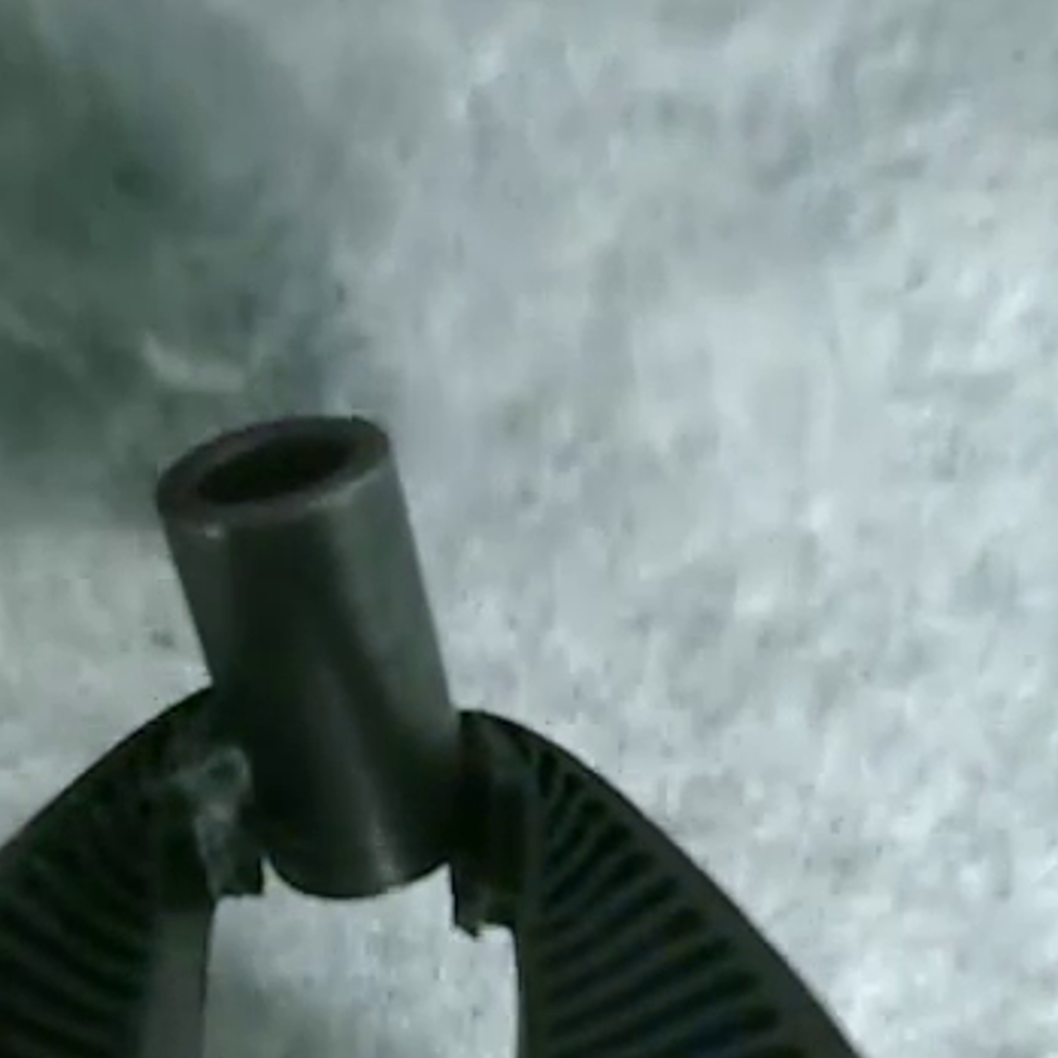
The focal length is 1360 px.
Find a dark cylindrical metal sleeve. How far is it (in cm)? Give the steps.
Pixel: (307, 622)
Endpoints: (261, 423), (380, 893)
Size in the image = √((380 - 261)² + (893 - 423)²) = 485 px
Real size ≈ 4.1 cm
Distance from the camera = focal length · real size / size in the image = 1360 · 4.1 / 485 = 11.5 cm
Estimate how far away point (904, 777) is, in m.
0.156
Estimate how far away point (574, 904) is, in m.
0.099
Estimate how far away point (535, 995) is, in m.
0.091
